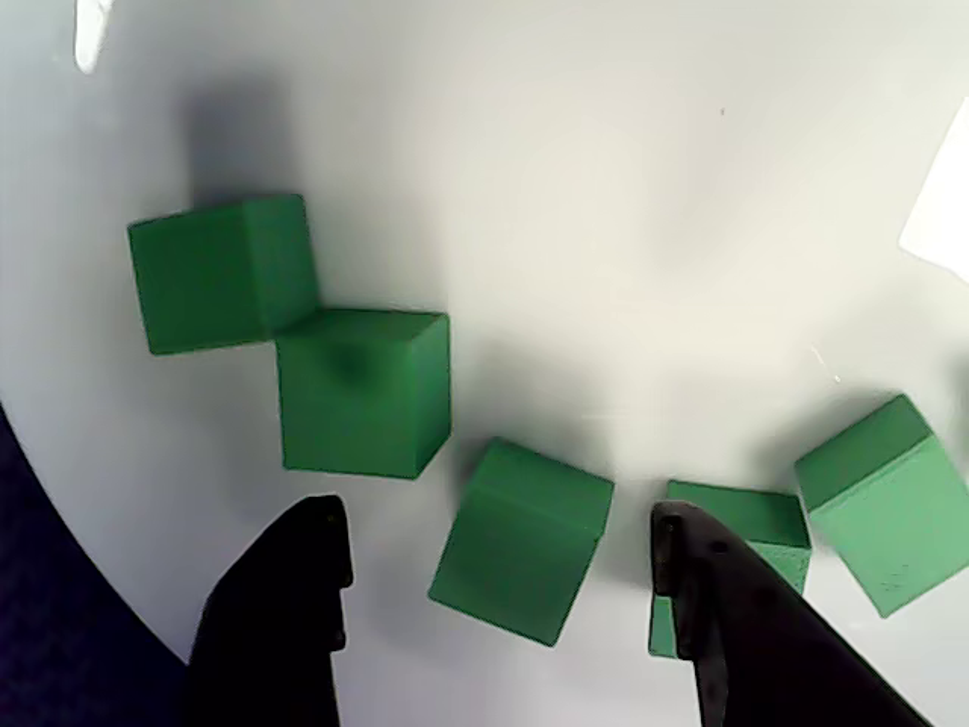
Q1. Width of the matte green cube located at 530,523 please.
A1. Somewhere near 21 mm.

